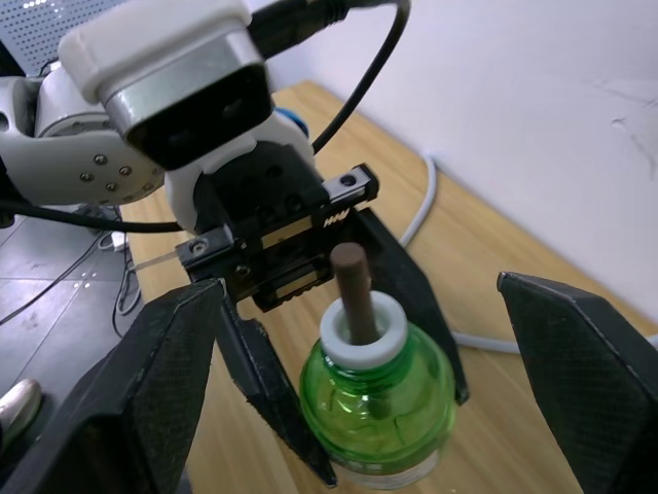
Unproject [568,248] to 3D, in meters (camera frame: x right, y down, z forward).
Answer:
(0.191, 0.004, 0.320)

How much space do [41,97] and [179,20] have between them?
12.1 centimetres

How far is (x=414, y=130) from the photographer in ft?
1.434

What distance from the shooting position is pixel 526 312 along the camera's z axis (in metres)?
0.091

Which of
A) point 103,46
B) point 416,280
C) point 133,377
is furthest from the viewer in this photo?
point 416,280

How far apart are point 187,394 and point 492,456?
221mm

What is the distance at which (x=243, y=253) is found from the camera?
0.138 m

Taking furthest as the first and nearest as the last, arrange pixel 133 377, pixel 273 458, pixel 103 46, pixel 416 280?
1. pixel 273 458
2. pixel 416 280
3. pixel 103 46
4. pixel 133 377

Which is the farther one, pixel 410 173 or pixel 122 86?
pixel 410 173

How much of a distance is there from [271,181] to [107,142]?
0.264ft

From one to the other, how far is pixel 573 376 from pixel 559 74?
0.256m

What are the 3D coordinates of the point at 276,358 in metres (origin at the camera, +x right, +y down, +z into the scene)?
(-0.016, 0.035, 0.123)

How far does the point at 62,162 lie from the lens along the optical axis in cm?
16.6

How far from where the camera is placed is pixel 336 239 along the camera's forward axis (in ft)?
0.536

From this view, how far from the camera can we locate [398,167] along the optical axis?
0.438 metres

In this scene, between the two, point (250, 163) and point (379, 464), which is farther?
point (250, 163)

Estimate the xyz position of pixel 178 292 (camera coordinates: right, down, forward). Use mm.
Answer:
(-32, 10, 86)

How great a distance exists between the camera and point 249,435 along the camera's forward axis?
26.6cm

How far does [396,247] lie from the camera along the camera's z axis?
14.9 cm

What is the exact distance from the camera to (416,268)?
0.475ft

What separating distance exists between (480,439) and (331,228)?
174 mm

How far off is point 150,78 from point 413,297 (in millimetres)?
101

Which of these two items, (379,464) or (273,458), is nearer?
(379,464)
